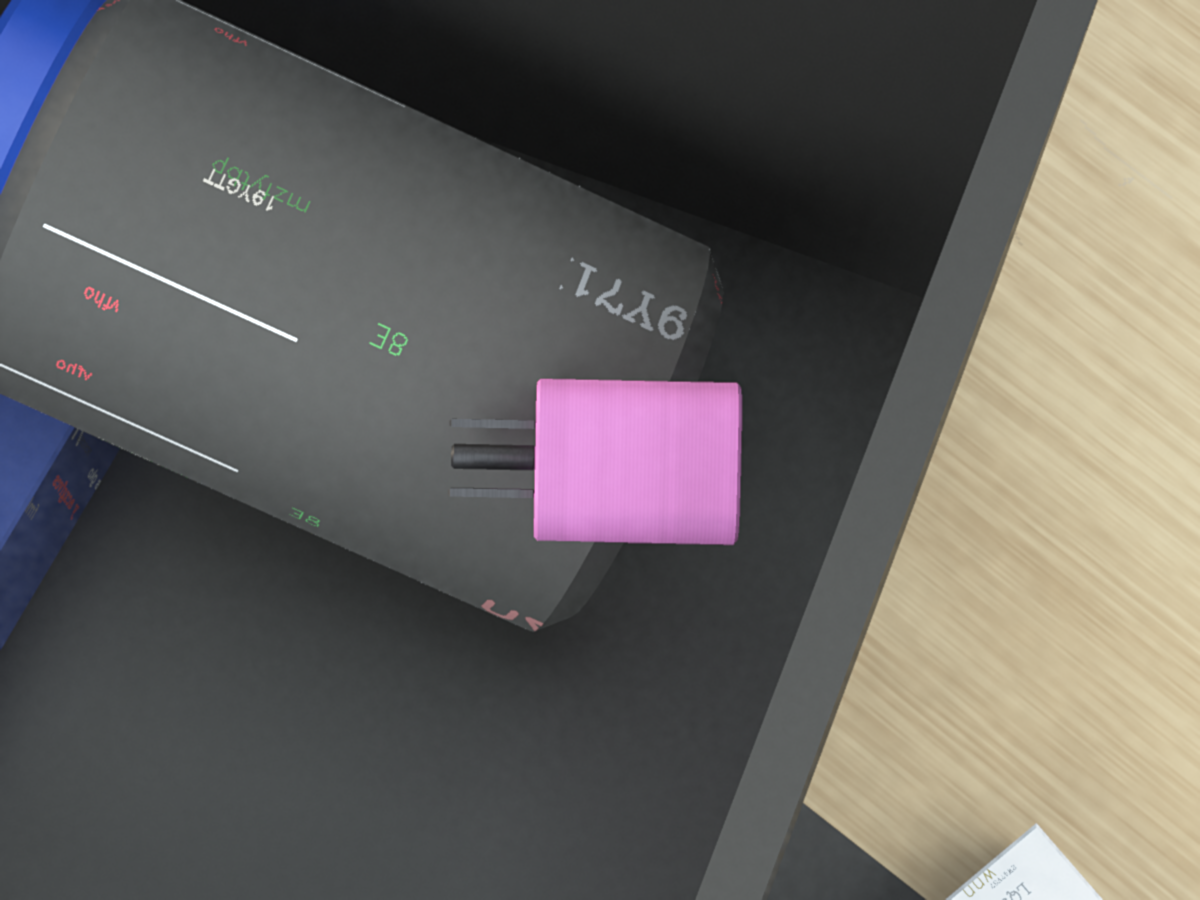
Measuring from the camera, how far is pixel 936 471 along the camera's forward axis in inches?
25.62

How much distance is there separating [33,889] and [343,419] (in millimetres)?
143

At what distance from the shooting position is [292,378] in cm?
54.8

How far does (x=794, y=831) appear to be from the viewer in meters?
0.626

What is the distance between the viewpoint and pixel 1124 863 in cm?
62.4

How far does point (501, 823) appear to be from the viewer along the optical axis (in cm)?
62.5

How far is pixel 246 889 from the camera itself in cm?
62.1

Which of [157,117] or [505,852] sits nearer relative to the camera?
[157,117]

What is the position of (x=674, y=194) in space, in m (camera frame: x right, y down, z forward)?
(0.017, -0.059, 0.659)

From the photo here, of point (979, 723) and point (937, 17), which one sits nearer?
point (937, 17)

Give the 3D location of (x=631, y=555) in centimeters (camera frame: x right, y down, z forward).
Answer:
(0.7, 2.4, 64.2)

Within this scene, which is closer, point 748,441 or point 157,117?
point 157,117

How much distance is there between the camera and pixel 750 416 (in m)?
0.652

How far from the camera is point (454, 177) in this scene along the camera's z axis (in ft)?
1.842

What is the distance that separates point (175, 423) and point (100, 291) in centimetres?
3.1

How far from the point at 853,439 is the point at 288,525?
0.423 feet

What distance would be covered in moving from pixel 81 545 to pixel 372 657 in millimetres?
71

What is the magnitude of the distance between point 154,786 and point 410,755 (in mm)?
56

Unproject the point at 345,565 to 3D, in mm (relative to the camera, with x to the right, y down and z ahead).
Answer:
(-57, 26, 642)

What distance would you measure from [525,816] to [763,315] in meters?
0.127

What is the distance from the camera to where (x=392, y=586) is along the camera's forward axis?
64.1 cm
